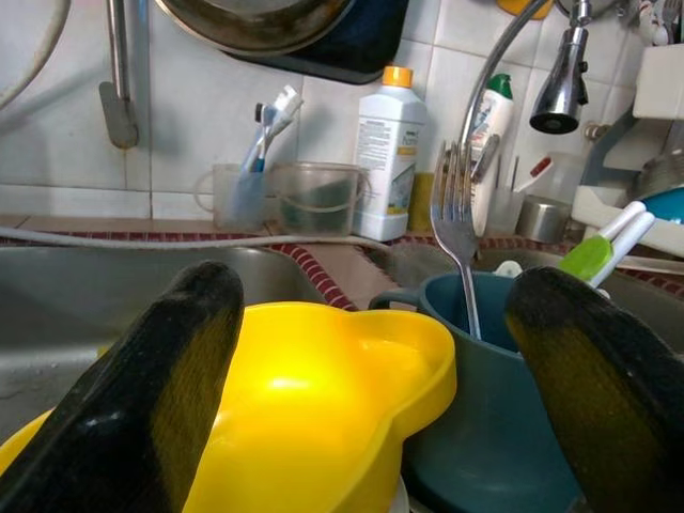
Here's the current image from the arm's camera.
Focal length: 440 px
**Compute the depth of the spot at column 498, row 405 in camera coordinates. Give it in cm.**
Its depth is about 15.1 cm.

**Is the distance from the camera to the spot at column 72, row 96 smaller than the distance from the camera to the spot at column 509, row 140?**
Yep.

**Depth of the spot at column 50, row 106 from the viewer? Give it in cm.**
Looks like 48.2 cm.

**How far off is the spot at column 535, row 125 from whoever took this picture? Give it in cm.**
49.0 cm from the camera.

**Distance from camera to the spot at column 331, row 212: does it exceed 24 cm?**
Yep.

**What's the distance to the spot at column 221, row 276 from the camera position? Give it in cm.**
It's 9.5 cm away.

